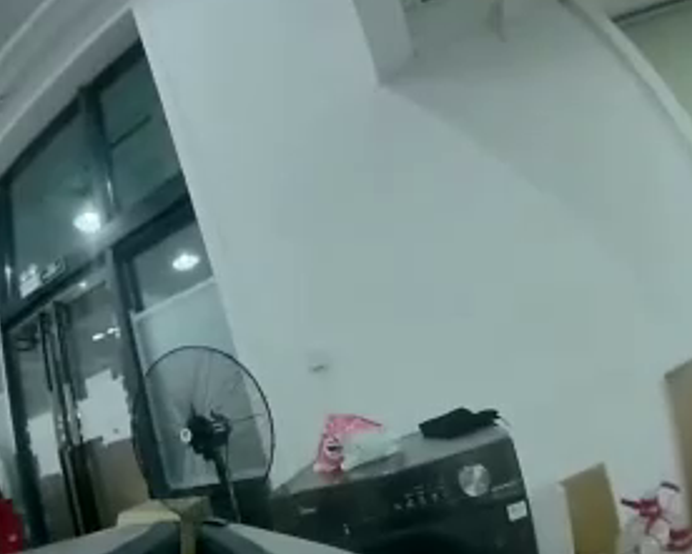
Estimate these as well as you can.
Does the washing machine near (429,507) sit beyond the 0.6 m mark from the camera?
yes
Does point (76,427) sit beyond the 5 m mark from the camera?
no
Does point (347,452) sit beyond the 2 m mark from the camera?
no
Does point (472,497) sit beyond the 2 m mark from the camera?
no
